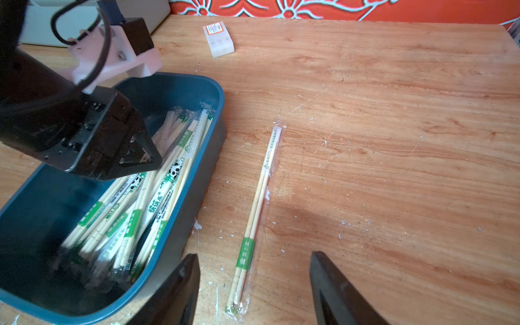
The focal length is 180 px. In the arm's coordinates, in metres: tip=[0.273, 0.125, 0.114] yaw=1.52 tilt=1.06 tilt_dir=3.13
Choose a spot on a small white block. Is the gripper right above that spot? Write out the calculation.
Small white block: at (217, 35)
Spot straight below the gripper: (263, 275)
Gap right in the picture ~ -0.090 m
Gap up in the picture ~ 0.409 m
Picture right, in the arm's axes = (cos(yaw), sin(yaw)) = (cos(1.52), sin(1.52)) = (0.051, 0.999)
Picture up, in the arm's axes = (-sin(yaw), cos(yaw)) = (-0.999, 0.051)
Move = gap right * picture right + gap up * picture up = -0.090 * (0.051, 0.999) + 0.409 * (-0.999, 0.051) = (-0.413, -0.069) m
New position = tip + move = (0.273, 0.125) + (-0.413, -0.069) = (-0.140, 0.056) m
Length of the move = sqrt((-0.413)**2 + (-0.069)**2) = 0.419 m
Lined up (within 0.02 m)? 0.419 >= 0.02, so no
